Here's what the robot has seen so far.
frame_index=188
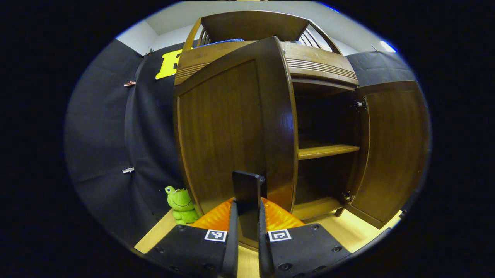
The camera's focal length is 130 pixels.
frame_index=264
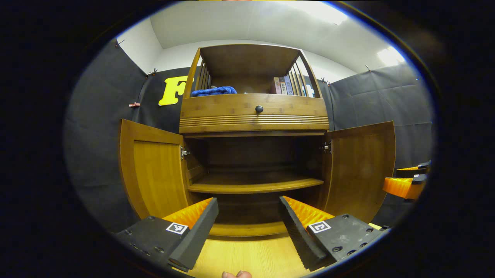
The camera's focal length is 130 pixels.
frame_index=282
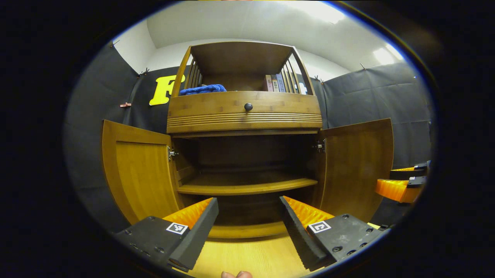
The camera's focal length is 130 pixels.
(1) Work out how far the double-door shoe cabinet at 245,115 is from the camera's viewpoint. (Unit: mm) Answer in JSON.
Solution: {"result_mm": 395}
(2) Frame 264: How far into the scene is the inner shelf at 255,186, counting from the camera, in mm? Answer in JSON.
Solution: {"result_mm": 461}
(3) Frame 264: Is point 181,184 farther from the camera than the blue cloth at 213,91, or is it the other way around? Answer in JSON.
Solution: {"result": "blue cloth at 213,91"}
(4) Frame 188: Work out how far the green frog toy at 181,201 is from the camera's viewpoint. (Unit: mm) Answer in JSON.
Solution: {"result_mm": 410}
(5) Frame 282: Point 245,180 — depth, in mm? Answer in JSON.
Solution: {"result_mm": 541}
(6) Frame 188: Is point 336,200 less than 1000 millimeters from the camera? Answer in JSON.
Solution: {"result": true}
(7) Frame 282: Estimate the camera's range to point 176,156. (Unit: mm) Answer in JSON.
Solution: {"result_mm": 424}
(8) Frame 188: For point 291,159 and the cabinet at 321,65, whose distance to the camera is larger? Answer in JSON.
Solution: {"result": "cabinet at 321,65"}
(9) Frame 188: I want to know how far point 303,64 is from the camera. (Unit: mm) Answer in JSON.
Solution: {"result_mm": 251}
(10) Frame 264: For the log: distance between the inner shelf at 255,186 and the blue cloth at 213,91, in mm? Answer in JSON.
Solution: {"result_mm": 472}
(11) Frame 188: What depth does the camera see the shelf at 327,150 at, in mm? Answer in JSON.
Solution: {"result_mm": 317}
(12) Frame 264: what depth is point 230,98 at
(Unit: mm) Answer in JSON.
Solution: {"result_mm": 422}
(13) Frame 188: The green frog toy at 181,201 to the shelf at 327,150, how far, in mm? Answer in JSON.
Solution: {"result_mm": 588}
